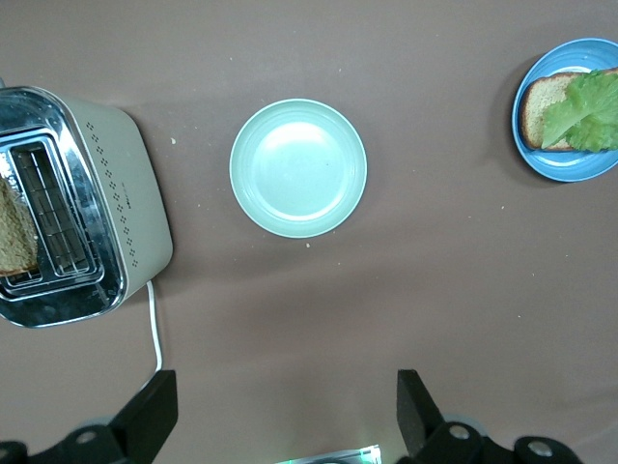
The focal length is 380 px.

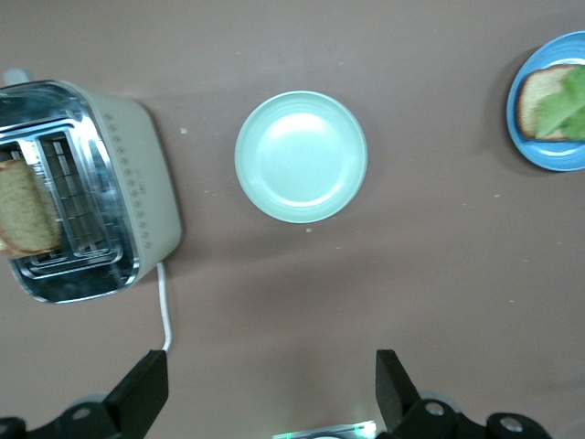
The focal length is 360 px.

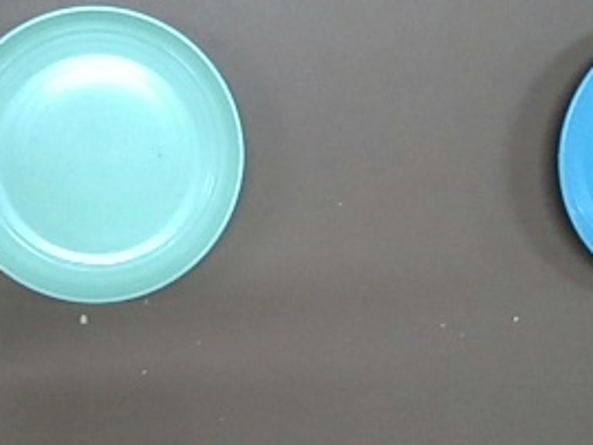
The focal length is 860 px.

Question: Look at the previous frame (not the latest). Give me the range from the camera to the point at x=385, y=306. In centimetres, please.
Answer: 62.0 centimeters

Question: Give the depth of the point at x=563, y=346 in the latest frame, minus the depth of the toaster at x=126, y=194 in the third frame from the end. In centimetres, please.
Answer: 22.6 centimeters

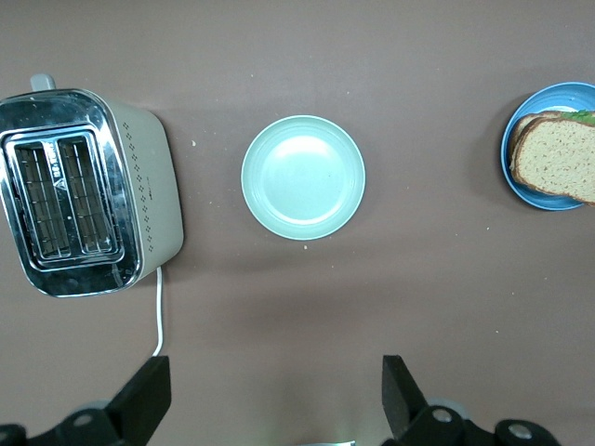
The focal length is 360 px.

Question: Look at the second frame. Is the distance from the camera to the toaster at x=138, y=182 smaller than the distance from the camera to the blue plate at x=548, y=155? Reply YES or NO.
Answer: YES

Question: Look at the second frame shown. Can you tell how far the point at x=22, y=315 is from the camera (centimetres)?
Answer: 62.3 centimeters

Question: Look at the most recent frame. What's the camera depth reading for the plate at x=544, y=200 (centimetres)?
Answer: 59.5 centimeters

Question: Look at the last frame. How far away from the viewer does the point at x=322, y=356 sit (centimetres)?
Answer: 65.8 centimeters

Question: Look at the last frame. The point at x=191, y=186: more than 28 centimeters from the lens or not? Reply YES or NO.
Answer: YES

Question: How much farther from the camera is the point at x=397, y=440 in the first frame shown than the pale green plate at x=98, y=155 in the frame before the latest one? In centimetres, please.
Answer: 10.2 centimeters

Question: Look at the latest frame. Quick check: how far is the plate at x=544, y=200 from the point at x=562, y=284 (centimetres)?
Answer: 16.2 centimeters

